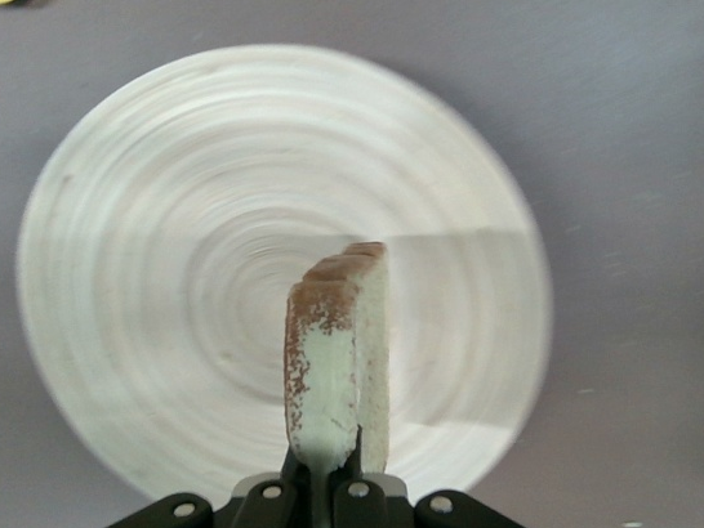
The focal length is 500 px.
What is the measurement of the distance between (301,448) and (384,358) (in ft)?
0.29

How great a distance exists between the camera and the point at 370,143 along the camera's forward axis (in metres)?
0.26

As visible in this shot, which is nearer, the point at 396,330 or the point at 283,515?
the point at 283,515

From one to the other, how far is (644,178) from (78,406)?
382 mm

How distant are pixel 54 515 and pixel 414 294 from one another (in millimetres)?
352

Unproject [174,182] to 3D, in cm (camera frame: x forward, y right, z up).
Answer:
(28.4, -10.0, 4.6)

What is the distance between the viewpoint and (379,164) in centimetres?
26.4

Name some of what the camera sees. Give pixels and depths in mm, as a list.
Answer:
- toast (338, 345): 121 mm
- plate (177, 216): 294 mm

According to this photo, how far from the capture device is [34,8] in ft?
0.96

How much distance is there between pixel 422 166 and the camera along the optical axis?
0.850 feet

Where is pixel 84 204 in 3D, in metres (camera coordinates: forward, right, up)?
(0.294, -0.157, 0.035)

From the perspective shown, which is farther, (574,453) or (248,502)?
(574,453)

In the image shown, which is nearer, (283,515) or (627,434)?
(283,515)

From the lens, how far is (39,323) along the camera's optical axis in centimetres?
31.7

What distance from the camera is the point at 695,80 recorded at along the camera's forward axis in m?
0.26

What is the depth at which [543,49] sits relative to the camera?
0.27 metres

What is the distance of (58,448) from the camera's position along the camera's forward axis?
38.1cm

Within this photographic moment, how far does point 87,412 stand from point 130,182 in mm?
164
